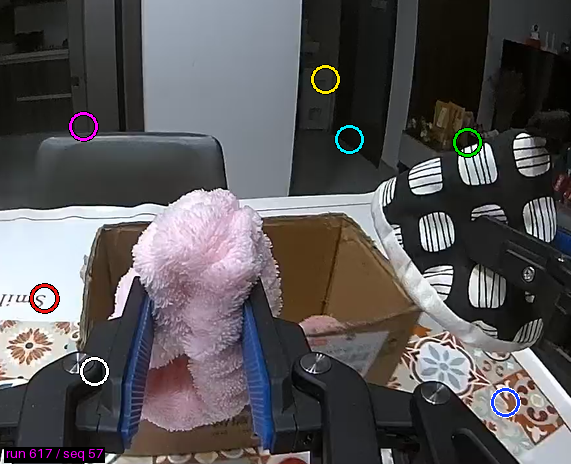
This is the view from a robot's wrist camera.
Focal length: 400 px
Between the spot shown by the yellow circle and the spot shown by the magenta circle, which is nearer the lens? The spot shown by the magenta circle
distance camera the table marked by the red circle 1.4 feet
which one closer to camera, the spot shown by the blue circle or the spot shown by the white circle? The spot shown by the white circle
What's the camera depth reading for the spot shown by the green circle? 8.0 feet
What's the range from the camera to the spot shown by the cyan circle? 11.4 feet
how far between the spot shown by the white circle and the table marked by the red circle 1.5 feet
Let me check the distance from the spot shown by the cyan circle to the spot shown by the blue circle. 10.8 feet
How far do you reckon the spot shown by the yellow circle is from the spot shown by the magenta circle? 8.3 feet
